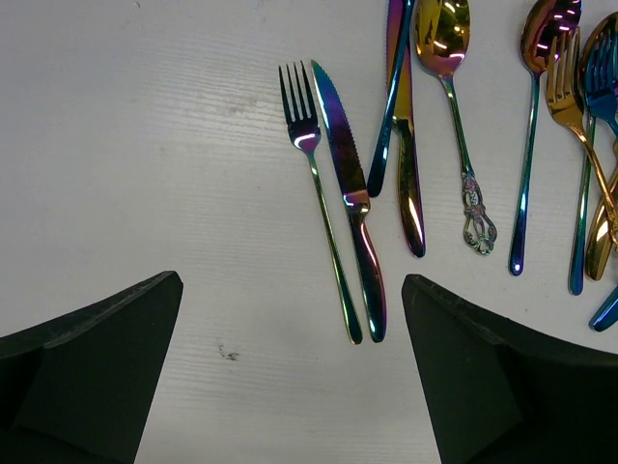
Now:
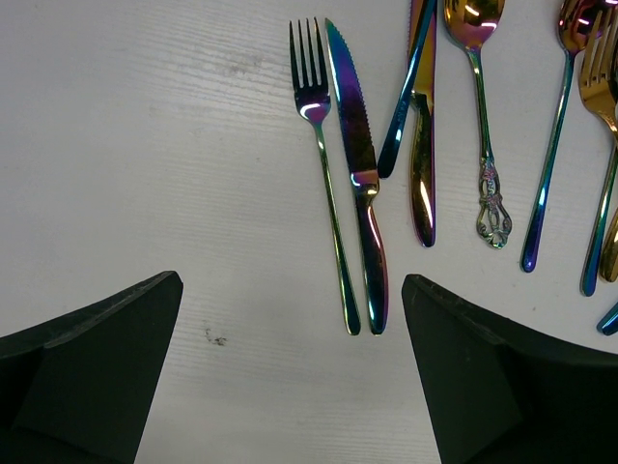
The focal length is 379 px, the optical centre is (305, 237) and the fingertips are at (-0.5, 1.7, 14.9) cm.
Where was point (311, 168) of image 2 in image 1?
[306, 192]
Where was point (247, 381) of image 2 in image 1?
[260, 393]
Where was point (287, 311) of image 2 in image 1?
[292, 325]
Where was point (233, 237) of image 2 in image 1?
[239, 259]
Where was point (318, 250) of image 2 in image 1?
[317, 267]
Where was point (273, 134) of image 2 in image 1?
[271, 164]
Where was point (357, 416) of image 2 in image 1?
[365, 422]
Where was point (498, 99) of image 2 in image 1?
[473, 118]
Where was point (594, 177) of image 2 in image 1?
[570, 183]
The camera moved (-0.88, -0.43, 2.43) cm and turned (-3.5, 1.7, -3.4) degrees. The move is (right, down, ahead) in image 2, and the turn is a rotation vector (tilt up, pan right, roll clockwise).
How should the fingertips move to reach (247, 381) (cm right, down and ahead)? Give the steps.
In image 1: (260, 393)
Lens distortion: small
Corrected for the turn = (260, 393) rotated by (3.5, -1.7, 3.4) degrees = (241, 364)
Disparity in y = 364 - 381 = -17 px
Pixels from centre = 364 - 237 = 127 px
Depth = (focal length × move down - pixels from centre × move ahead) / disparity = (379 × (-0.43) - 127 × 2.43) / (-17) = (-162.97 - 308.61) / (-17) = -471.58 / (-17) = 27.7 cm
Right of the camera = (x - centre x) × depth / focal length = (247 - 305) × 27.7 / 379 = -4.2 cm
Down from the camera = (y - centre y) × depth / focal length = (381 - 237) × 27.7 / 379 = 10.5 cm
From the fingertips = (right, down, depth) - fingertips = (-4.2, 10.5, 27.7) - (-0.5, 1.7, 14.9) = (-3.7, 8.8, 12.8) cm
Would the fingertips close on that exact spot? no
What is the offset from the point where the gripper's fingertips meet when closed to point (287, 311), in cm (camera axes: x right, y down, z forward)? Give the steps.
In image 1: (292, 325)
Lens distortion: small, but there's too little parallax to triangulate reliably
Depth by eye ≈ 26.7 cm
Right of the camera = (x - centre x) × depth / focal length = (287 - 305) × 26.7 / 379 = -1.3 cm
Down from the camera = (y - centre y) × depth / focal length = (311 - 237) × 26.7 / 379 = 5.2 cm
From the fingertips = (right, down, depth) - fingertips = (-1.3, 5.2, 26.7) - (-0.5, 1.7, 14.9) = (-0.8, 3.5, 11.8) cm
Would the fingertips close on that exact spot? no
